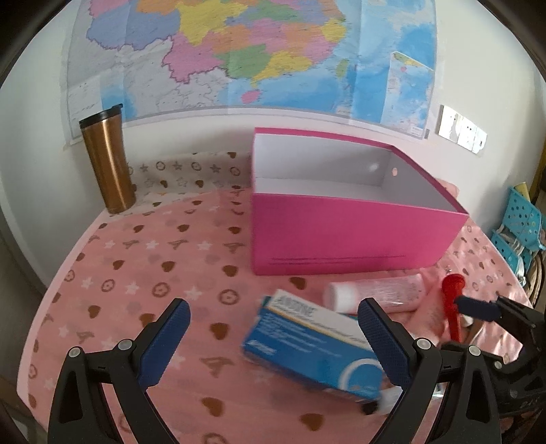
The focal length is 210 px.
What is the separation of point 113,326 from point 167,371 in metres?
0.081

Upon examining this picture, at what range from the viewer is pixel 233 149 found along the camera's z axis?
1.292 ft

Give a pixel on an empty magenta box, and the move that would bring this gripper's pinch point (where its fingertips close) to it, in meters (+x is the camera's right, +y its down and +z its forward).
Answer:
(341, 235), offset (0.067, -0.039, 0.069)

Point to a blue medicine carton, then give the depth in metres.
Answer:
[306, 345], 0.136 metres

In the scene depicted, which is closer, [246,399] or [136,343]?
[136,343]

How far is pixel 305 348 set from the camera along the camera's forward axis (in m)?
0.135

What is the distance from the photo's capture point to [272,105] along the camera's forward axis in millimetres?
343

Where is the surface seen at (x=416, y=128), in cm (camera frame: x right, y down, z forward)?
(33.4, -26.1, 35.6)

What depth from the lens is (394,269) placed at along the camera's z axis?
0.831ft

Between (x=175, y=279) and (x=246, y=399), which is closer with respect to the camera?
(x=246, y=399)

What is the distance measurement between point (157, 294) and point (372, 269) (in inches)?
10.22

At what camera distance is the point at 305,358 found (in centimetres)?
12.9

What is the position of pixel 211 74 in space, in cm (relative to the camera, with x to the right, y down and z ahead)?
(-11.7, -31.0, 29.2)

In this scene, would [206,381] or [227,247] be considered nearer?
[206,381]

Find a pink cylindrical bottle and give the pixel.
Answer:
(376, 293)

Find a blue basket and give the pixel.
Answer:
(518, 222)

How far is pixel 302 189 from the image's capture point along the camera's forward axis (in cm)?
38.5

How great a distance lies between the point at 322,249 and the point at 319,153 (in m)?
0.242

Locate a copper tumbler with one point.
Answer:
(107, 161)

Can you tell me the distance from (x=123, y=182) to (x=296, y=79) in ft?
1.234

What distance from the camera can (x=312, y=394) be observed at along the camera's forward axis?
0.460ft

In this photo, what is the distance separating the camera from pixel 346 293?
190 mm
